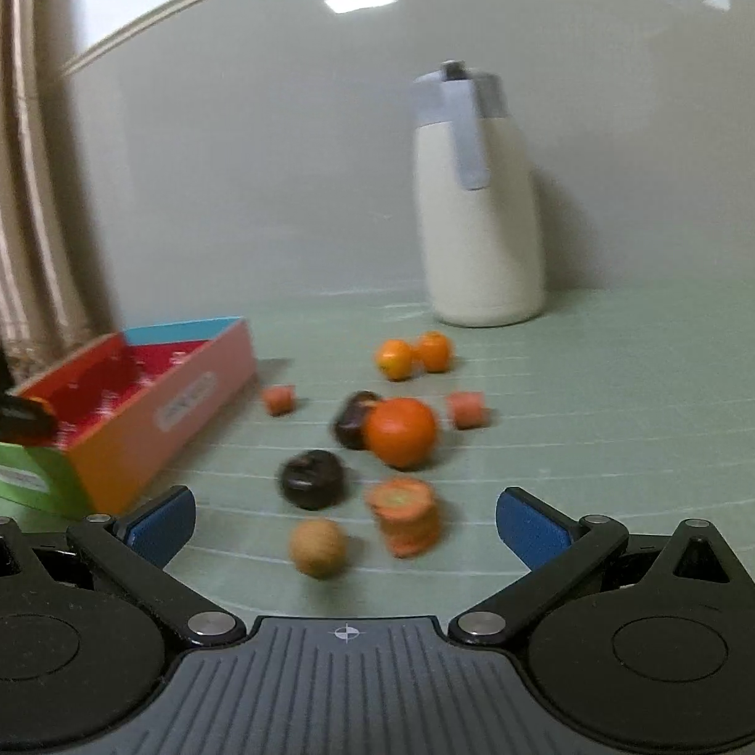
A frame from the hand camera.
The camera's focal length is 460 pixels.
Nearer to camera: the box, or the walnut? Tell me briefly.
The walnut, by the look of it.
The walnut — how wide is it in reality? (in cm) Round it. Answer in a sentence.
That'd be about 3 centimetres.
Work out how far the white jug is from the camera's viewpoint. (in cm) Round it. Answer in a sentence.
Its depth is about 39 centimetres.
